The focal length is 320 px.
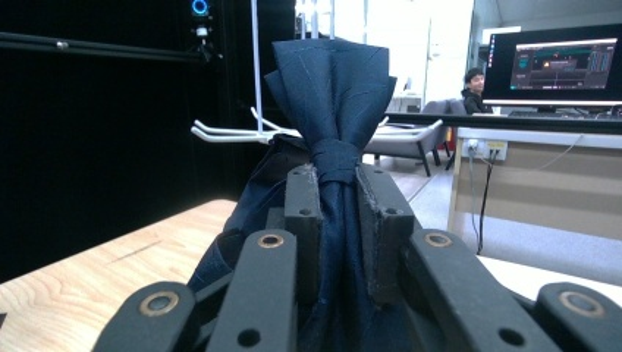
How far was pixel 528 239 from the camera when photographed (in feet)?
4.993

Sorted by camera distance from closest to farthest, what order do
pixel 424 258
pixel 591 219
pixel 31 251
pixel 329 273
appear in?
pixel 424 258 < pixel 329 273 < pixel 31 251 < pixel 591 219

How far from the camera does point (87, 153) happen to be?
3.667ft

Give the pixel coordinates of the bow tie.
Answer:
[332, 94]

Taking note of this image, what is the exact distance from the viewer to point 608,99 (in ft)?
4.582

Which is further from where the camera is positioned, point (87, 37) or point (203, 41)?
point (203, 41)

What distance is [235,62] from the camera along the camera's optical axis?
1466 mm

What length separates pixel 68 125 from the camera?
1.055 meters

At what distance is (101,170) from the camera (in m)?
1.172

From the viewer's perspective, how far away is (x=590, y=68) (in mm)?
1394

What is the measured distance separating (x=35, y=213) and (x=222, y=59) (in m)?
0.905

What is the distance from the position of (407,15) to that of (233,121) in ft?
11.248

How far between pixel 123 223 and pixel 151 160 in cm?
27.6

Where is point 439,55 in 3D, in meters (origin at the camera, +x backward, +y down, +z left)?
(-3.926, -1.493, -1.595)

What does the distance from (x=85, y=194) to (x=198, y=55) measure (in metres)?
0.710

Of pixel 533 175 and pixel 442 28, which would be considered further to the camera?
pixel 442 28

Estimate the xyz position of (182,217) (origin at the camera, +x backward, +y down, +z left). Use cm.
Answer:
(-62.5, 8.3, 25.1)

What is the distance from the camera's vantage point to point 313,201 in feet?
0.276

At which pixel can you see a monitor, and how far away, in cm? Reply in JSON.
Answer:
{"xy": [550, 66], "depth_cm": 146.2}
